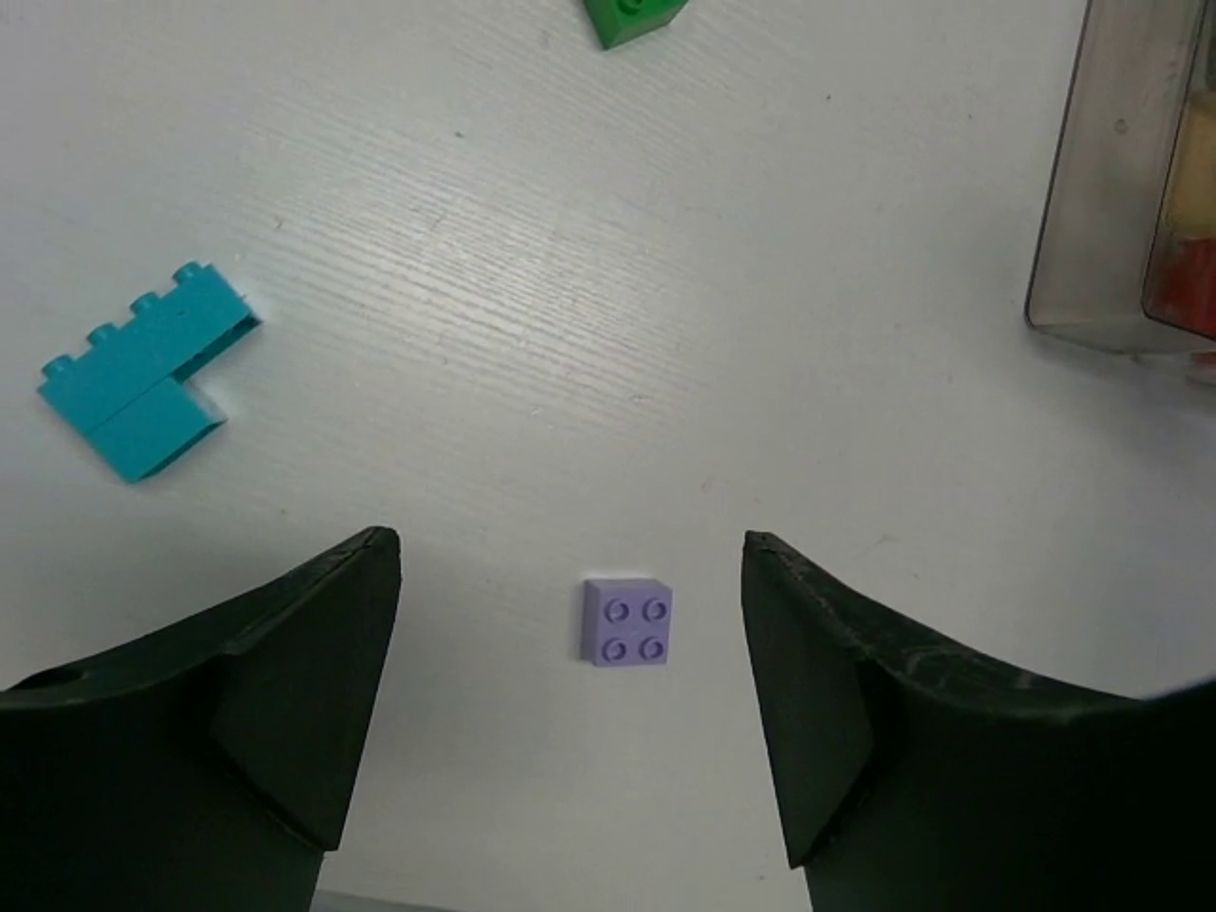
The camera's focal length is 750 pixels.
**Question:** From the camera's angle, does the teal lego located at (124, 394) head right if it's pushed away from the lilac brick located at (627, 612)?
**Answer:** no

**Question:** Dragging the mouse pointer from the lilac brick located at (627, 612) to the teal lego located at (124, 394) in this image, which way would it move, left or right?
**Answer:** left

